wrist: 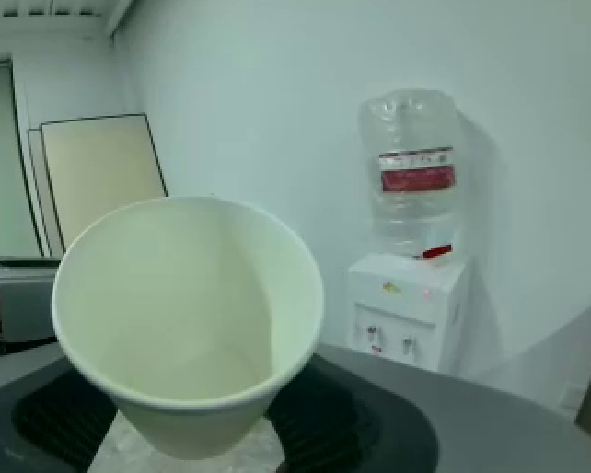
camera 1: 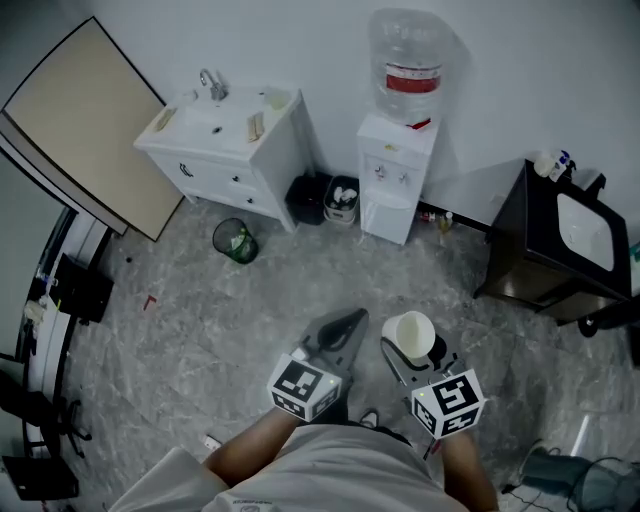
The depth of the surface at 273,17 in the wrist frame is 1.03 metres.
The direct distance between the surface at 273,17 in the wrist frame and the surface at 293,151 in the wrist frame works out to 0.61 metres.
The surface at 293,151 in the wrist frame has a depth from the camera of 1.22 metres.
